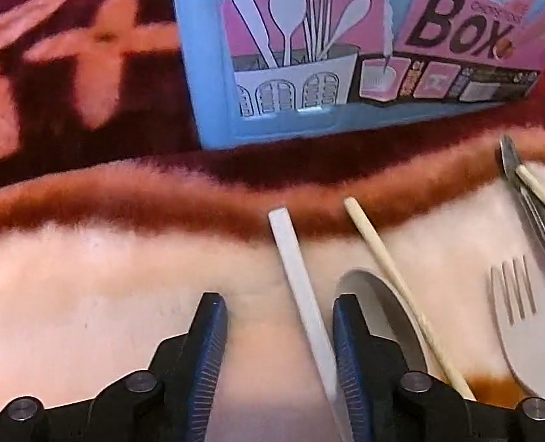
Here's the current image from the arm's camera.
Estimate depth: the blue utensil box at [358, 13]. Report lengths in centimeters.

11.3 cm

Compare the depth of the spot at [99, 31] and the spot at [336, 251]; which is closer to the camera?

the spot at [336, 251]

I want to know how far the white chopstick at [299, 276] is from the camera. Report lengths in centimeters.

13.1 cm

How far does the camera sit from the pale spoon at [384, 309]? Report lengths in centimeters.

12.6 cm

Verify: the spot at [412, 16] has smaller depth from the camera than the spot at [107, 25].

yes

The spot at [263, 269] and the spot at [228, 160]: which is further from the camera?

the spot at [228, 160]

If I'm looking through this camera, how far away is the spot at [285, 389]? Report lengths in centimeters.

11.7 cm

